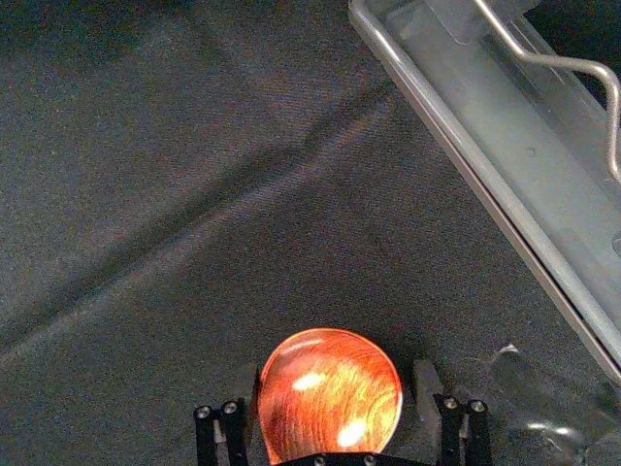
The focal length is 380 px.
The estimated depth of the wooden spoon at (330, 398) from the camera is 16.2 centimetres.
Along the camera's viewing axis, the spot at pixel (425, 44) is 19.9 centimetres out.
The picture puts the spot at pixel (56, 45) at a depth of 22.3 centimetres.
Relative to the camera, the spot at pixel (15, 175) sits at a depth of 21.5 centimetres.
